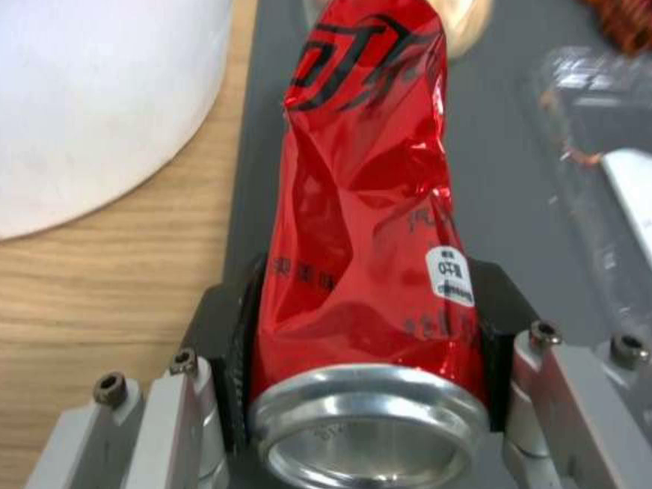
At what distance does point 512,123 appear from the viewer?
0.216 m

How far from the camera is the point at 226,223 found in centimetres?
15.5

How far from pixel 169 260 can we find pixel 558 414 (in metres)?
0.131

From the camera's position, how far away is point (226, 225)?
0.508ft

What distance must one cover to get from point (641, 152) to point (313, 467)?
230 mm

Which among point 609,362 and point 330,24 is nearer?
point 609,362

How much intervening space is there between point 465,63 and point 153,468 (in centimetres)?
24.4

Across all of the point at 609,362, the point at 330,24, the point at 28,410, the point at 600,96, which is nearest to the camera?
the point at 609,362

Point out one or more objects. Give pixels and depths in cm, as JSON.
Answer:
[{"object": "crushed red can", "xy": [365, 217], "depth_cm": 9.8}]

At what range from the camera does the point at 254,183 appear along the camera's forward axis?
0.167 meters

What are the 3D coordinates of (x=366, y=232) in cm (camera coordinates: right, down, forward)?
(1.0, -0.2, 9.6)

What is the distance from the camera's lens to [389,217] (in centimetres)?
9.8

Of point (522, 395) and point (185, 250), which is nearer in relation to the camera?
point (522, 395)

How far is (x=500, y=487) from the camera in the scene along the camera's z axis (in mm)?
117

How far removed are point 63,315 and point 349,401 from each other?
11.0 centimetres

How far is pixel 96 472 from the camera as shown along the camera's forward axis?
0.068 metres

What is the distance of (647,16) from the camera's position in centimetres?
27.6

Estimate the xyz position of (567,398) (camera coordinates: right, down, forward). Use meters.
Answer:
(0.044, 0.021, 0.068)
